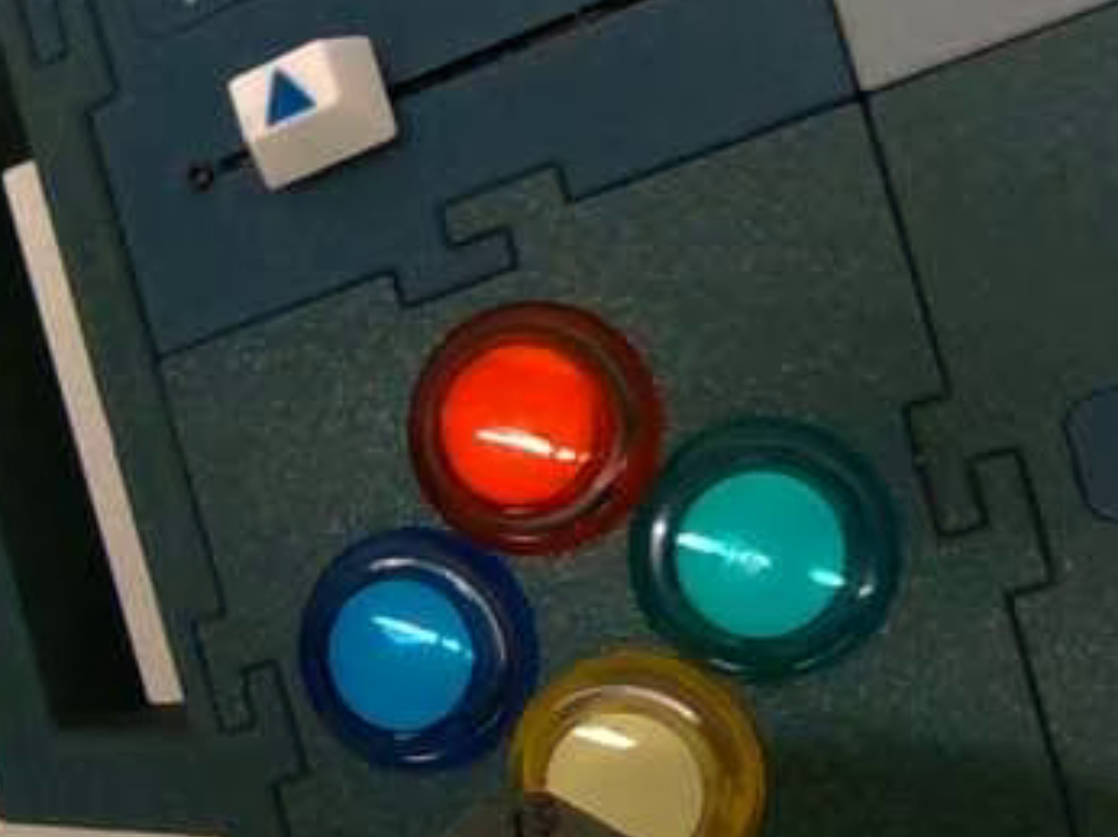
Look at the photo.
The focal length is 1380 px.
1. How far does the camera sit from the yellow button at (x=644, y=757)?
Around 17.0 cm
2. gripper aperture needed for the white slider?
Around 1.9 cm
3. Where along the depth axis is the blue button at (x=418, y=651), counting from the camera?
Around 17.7 cm
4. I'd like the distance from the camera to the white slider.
Around 16.8 cm
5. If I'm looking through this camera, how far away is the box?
Around 20.2 cm
